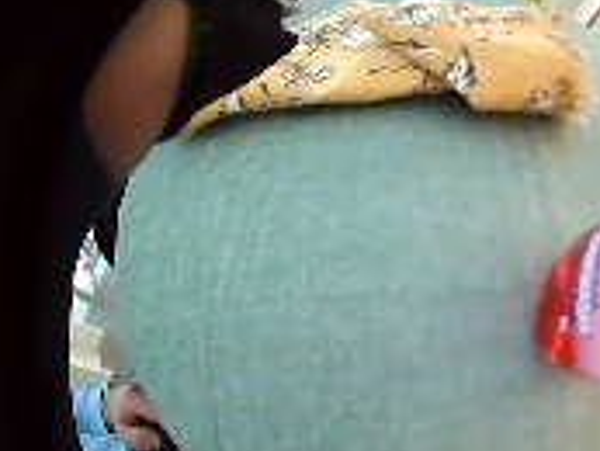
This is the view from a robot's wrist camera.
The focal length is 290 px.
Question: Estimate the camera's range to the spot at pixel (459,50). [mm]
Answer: 183

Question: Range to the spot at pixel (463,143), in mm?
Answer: 200

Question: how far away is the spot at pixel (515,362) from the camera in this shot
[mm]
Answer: 114

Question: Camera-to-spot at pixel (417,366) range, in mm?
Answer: 135

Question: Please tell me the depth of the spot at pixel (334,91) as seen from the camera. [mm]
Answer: 236

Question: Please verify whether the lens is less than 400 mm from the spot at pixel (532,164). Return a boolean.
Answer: true

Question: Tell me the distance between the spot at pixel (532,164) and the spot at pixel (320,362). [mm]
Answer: 217

